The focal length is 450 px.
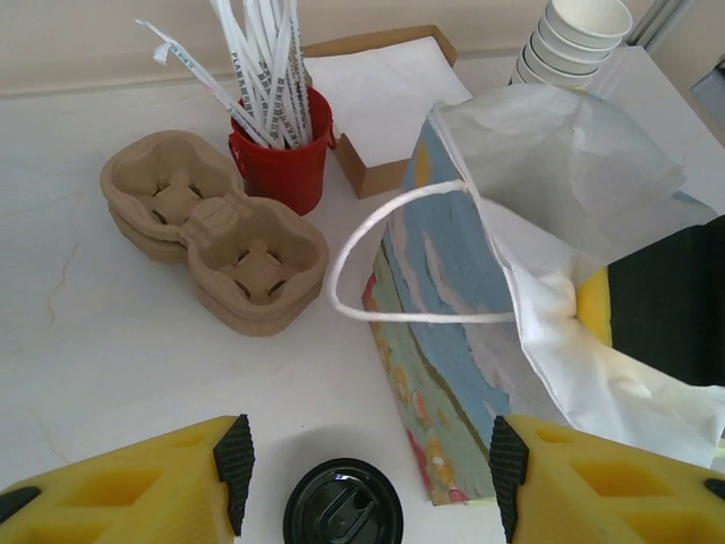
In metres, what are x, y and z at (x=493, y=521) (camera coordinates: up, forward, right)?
(-0.224, 0.395, 0.116)

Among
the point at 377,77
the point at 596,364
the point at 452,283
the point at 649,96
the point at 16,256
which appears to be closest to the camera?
the point at 596,364

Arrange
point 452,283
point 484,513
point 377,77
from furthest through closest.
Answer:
point 377,77 → point 484,513 → point 452,283

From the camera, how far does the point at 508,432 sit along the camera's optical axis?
0.083 metres

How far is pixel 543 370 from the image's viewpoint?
166 millimetres

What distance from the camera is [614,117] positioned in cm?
27.0

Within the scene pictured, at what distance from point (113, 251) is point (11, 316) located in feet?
0.350

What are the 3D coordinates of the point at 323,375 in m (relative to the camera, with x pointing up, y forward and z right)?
(-0.102, 0.434, -0.039)

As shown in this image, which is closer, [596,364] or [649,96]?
[596,364]

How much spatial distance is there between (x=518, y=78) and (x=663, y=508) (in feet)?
1.811

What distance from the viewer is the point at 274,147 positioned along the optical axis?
457 mm

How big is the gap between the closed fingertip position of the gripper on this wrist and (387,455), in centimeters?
34.3

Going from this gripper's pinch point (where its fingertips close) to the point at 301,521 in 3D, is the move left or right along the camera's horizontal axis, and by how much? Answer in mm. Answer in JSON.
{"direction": "left", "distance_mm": 47}

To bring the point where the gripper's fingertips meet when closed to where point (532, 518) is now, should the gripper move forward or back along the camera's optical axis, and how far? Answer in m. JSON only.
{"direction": "back", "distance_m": 0.021}

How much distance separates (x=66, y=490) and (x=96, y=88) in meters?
0.639

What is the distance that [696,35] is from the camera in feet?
2.391

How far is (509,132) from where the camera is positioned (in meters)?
0.276

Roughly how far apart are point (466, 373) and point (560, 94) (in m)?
0.175

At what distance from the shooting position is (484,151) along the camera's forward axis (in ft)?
0.925

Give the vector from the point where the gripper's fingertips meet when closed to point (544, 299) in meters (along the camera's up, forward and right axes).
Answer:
(0.023, 0.087, 0.072)

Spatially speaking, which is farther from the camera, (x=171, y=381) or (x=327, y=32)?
(x=327, y=32)

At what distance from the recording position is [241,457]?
0.285 feet

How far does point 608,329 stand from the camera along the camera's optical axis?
0.185 m

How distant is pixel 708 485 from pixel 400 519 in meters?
0.330

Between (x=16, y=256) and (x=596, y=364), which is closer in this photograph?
(x=596, y=364)

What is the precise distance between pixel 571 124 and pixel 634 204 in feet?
0.204

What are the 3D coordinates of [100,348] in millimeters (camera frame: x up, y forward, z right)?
(-73, 416, -248)
